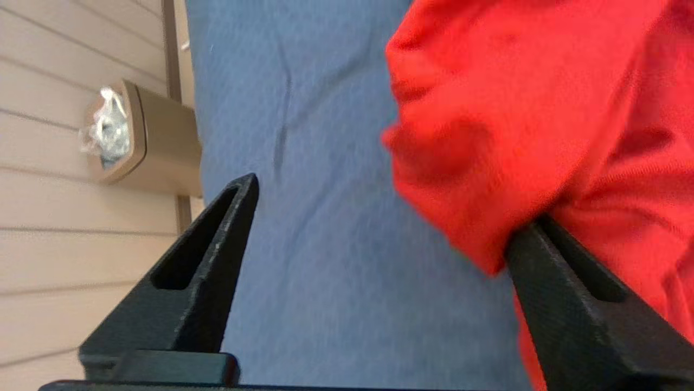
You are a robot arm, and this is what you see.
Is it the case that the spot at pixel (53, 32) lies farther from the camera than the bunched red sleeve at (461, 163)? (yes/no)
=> Yes.
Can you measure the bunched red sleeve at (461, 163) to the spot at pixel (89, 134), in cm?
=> 102.3cm.
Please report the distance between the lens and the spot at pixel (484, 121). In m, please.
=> 0.098m.
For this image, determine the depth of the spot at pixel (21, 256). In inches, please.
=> 29.8in.
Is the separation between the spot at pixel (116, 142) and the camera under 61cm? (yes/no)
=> No.
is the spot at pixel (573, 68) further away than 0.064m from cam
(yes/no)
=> Yes.
